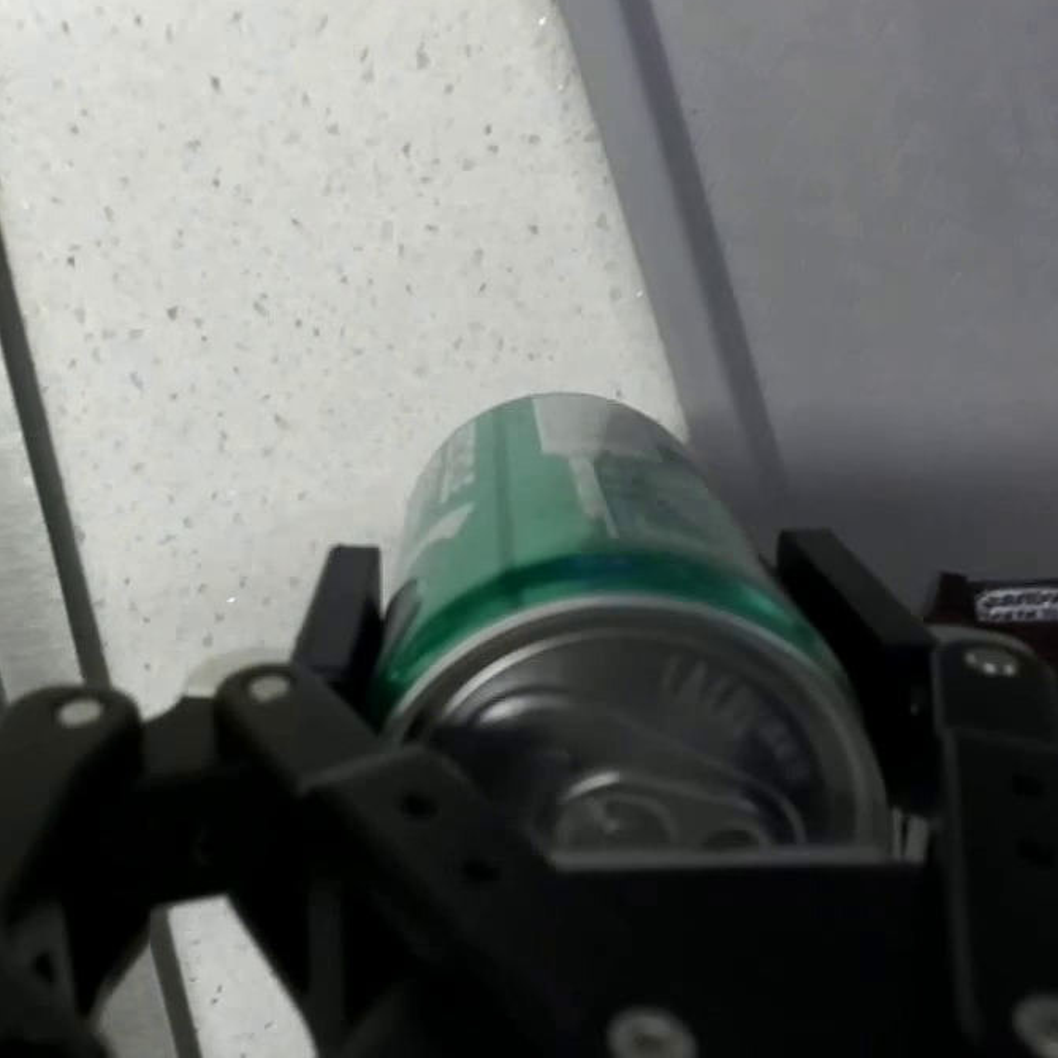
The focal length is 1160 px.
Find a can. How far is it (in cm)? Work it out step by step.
Position in the image: (610, 667)
Edge pixels: (387, 631), (804, 618)
Apparent size = sqrt((804 - 387)**2 + (631 - 618)**2) = 417 px
True size ~ 4.6 cm
Depth = focal length * true size / apparent size = 1160 * 4.6 / 417 = 12.8 cm
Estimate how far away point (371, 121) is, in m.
0.270
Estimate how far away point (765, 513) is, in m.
0.290
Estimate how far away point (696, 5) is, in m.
0.258
